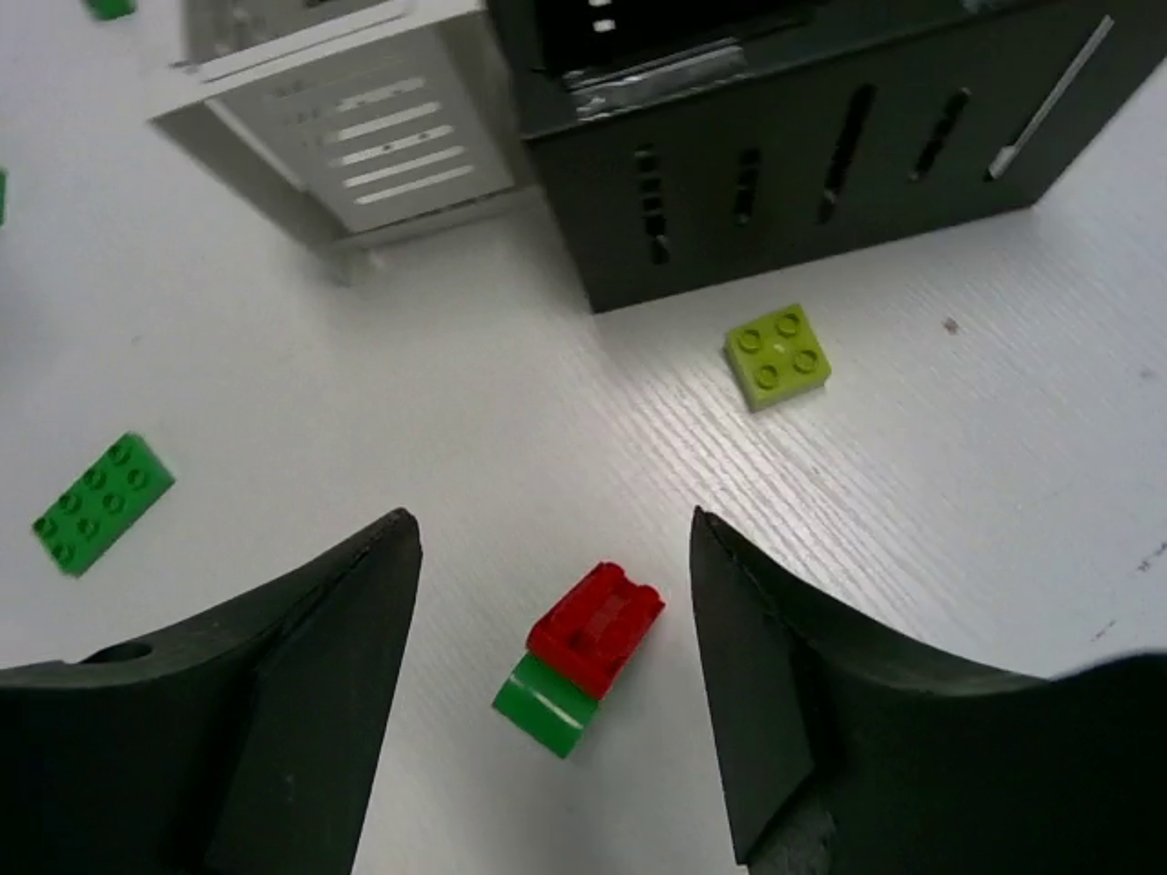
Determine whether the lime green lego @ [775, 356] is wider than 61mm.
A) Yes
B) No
B) No
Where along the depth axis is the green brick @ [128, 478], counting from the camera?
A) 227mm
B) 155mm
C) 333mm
C) 333mm
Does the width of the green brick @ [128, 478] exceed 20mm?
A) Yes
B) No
A) Yes
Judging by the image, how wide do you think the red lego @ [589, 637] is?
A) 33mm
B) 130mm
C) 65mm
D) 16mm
A) 33mm
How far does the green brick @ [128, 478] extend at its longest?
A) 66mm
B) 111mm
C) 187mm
A) 66mm
